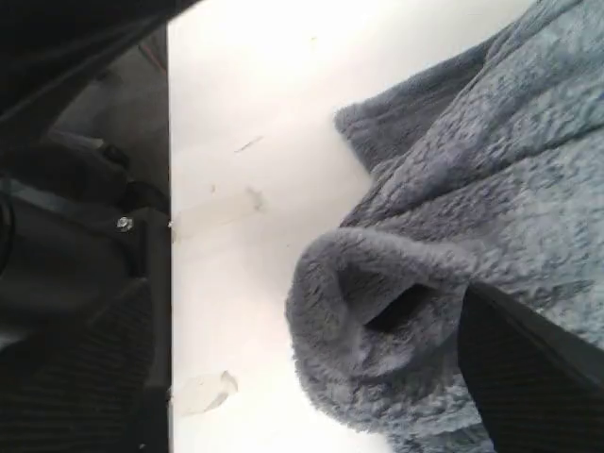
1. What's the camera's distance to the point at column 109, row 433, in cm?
about 9.8 centimetres
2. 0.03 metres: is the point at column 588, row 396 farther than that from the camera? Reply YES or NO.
YES
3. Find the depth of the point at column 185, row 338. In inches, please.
about 11.4 inches
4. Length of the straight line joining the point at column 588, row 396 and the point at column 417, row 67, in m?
about 0.252 metres
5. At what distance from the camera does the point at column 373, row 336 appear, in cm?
about 17.2 centimetres
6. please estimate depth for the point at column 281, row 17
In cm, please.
about 35.0 centimetres
